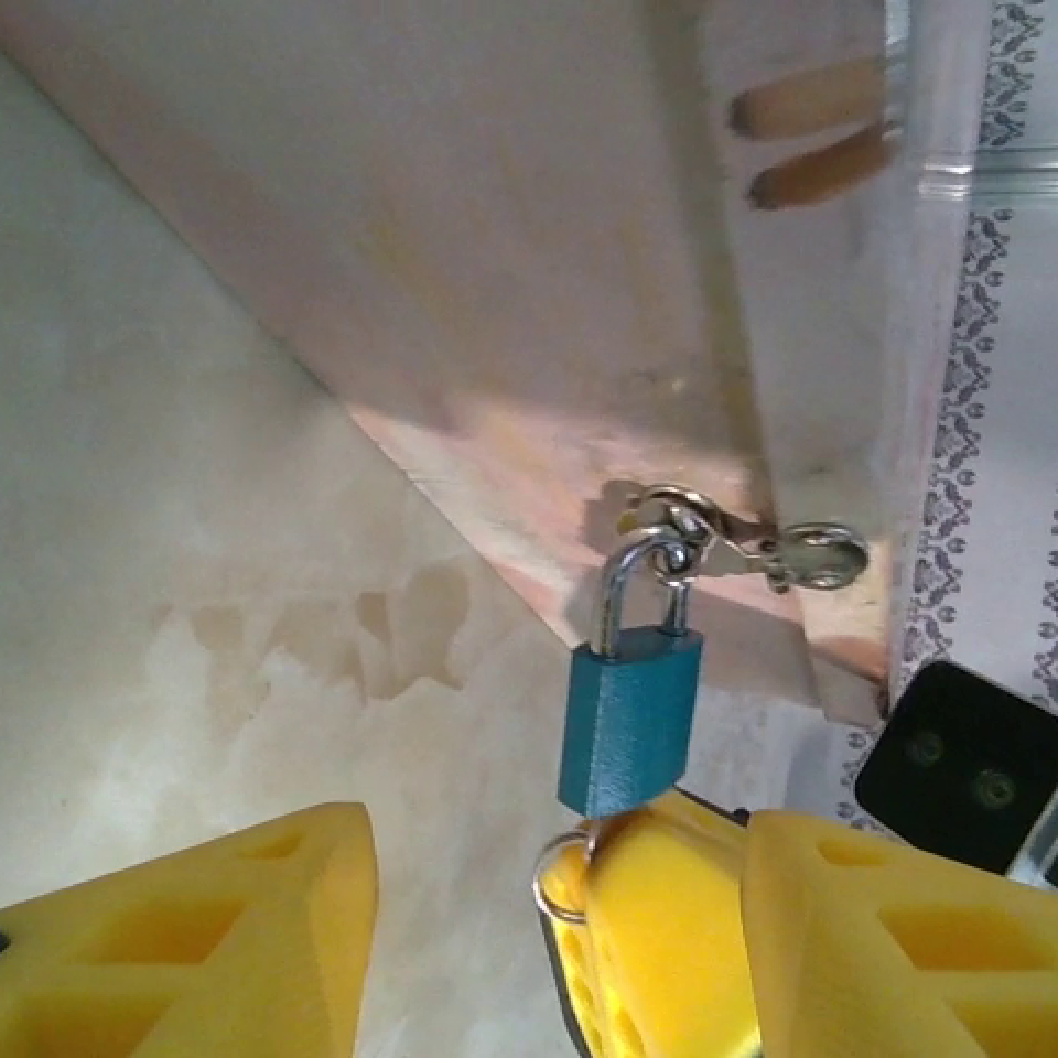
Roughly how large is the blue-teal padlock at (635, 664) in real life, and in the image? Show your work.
Real size ≈ 4.3 cm
Edges: (618, 811), (651, 527)
Size in pixels = √((651 - 618)² + (811 - 527)²) = 286 px
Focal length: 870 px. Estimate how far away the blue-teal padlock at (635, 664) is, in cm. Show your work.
Distance = focal length × real size / size in pixels = 870 × 4.3 / 286 = 13.1 cm
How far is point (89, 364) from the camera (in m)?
0.100
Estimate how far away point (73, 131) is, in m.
0.094
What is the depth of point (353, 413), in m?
0.142
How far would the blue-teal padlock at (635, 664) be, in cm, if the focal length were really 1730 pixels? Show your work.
Distance = focal length × real size / size in pixels = 1730 × 4.3 / 286 = 26.0 cm
